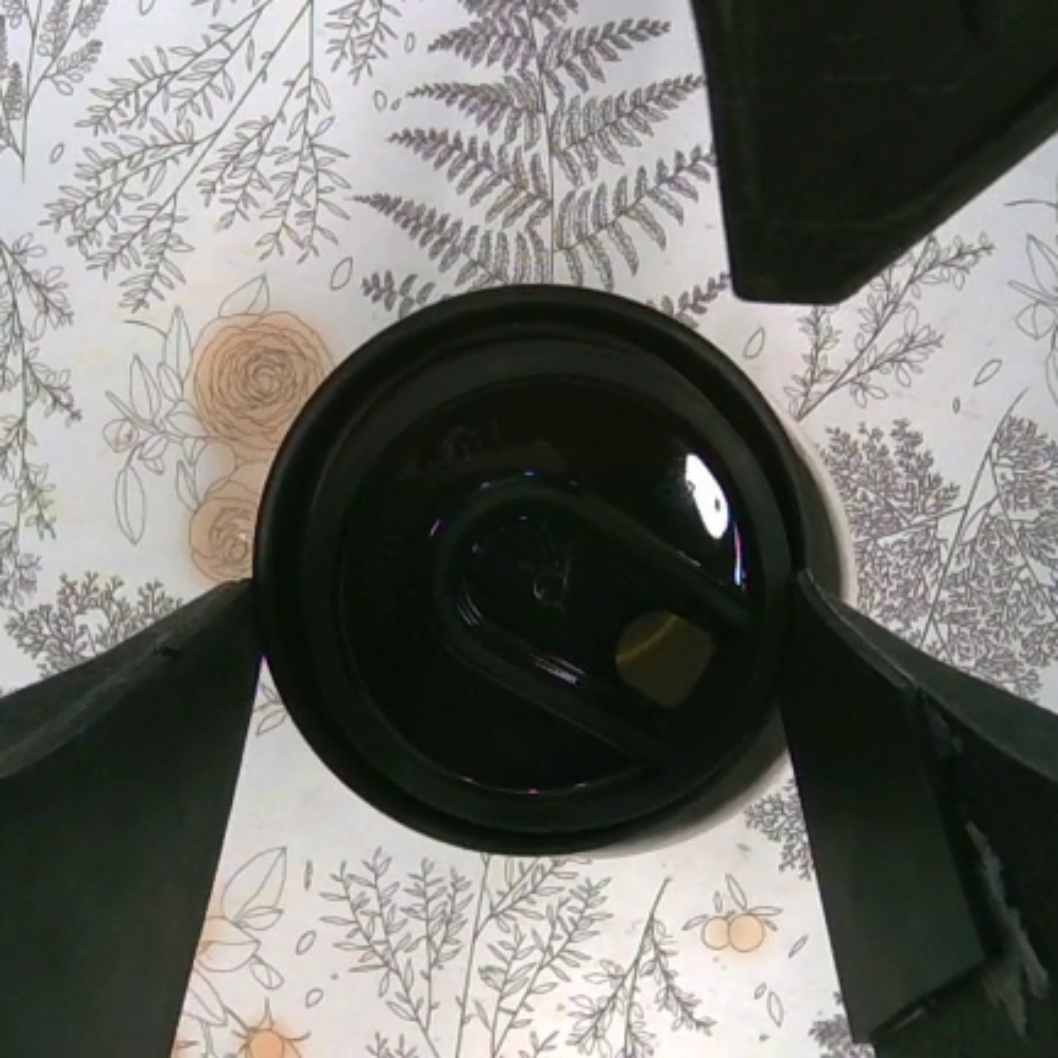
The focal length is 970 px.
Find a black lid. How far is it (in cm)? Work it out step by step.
Pixel: (535, 542)
Edges: (439, 833), (621, 303)
Apparent size = √((621 − 439)² + (833 − 303)²) = 560 px
Actual size ≈ 8.3 cm
Distance = focal length × actual size / apparent size = 970 × 8.3 / 560 = 14.4 cm
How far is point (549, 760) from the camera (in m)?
0.140
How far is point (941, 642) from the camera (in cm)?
24.7
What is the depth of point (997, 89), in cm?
8.1
